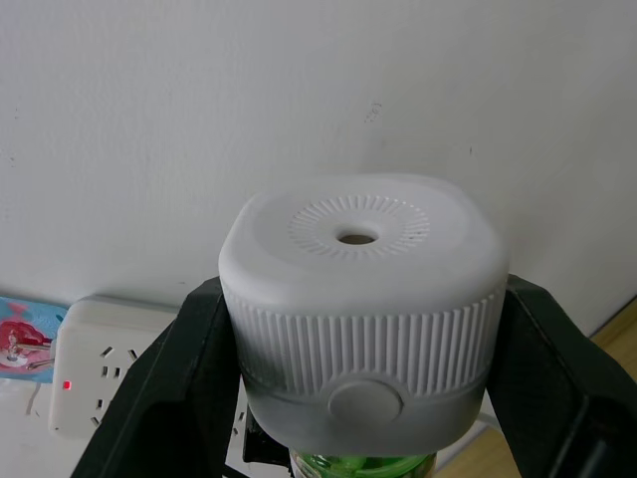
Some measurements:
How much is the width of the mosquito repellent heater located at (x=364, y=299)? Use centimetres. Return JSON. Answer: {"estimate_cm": 5.0}
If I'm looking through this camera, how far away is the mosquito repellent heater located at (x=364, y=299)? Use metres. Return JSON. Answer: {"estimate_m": 0.062}
